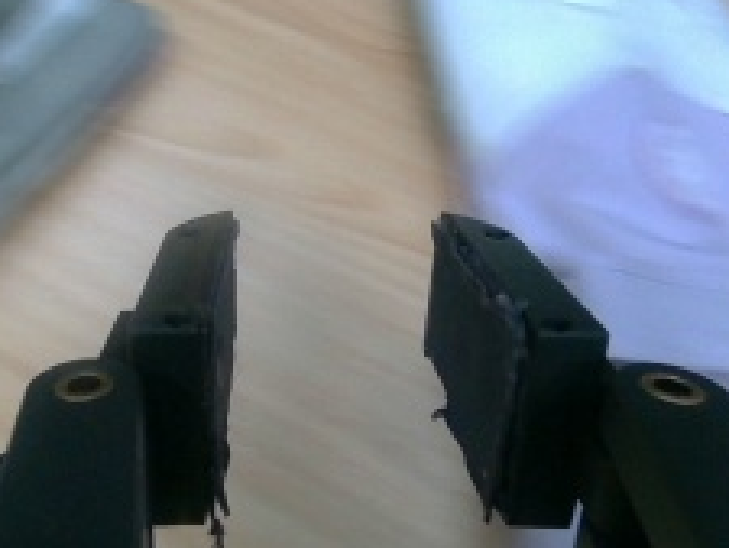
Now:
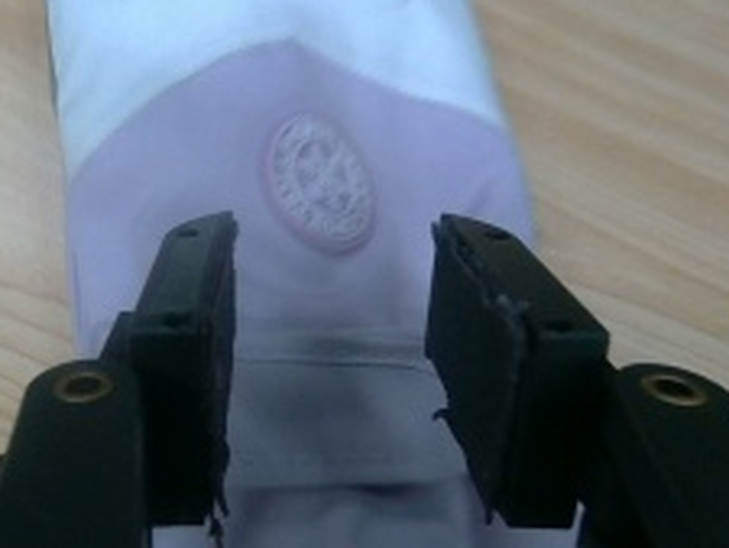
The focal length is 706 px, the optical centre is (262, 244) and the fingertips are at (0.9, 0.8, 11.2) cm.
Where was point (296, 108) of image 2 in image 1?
[651, 119]
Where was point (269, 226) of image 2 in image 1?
[653, 205]
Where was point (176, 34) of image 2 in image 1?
[554, 60]
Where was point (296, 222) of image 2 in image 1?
[676, 201]
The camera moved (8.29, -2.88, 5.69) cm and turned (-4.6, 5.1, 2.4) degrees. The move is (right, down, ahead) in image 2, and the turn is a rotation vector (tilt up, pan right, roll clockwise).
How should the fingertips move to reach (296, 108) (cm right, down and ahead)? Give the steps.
Same point in image 1: (651, 119)
Lens distortion: small
Corrected for the turn = (651, 119) rotated by (4.6, -5.1, -2.4) degrees = (572, 52)
Shift in x = 572 - 296 = 276 px
Pixels from centre = 572 - 262 = 310 px
Depth = (focal length · move right - pixels from centre · move ahead) / shift = (706 · 8.29 - 310 · 5.69) / 276 = (5852.74 - 1763.9) / 276 = 4088.84 / 276 = 14.8 cm
Right of the camera = (x - centre x) · depth / focal length = (296 - 262) · 14.8 / 706 = 0.7 cm
Down from the camera = (y - centre y) · depth / focal length = (108 - 244) · 14.8 / 706 = -2.9 cm
From the fingertips = (right, down, depth) - fingertips = (0.7, -2.9, 14.8) - (0.9, 0.8, 11.2) = (-0.2, -3.7, 3.6) cm
If I closed now, would that point be between the fingertips? no
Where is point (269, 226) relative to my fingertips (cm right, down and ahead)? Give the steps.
Same point in image 1: (653, 205)
Lens distortion: small
Corrected for the turn = (653, 205) rotated by (4.6, -5.1, -2.4) degrees = (574, 136)
Shift in x = 574 - 269 = 305 px
Pixels from centre = 574 - 262 = 312 px
Depth = (focal length · move right - pixels from centre · move ahead) / shift = (706 · 8.29 - 312 · 5.69) / 305 = (5852.74 - 1775.28) / 305 = 4077.46 / 305 = 13.4 cm
Right of the camera = (x - centre x) · depth / focal length = (269 - 262) · 13.4 / 706 = 0.1 cm
Down from the camera = (y - centre y) · depth / focal length = (226 - 244) · 13.4 / 706 = -0.3 cm
From the fingertips = (right, down, depth) - fingertips = (0.1, -0.3, 13.4) - (0.9, 0.8, 11.2) = (-0.8, -1.1, 2.2) cm
If I closed now, would that point be between the fingertips? no
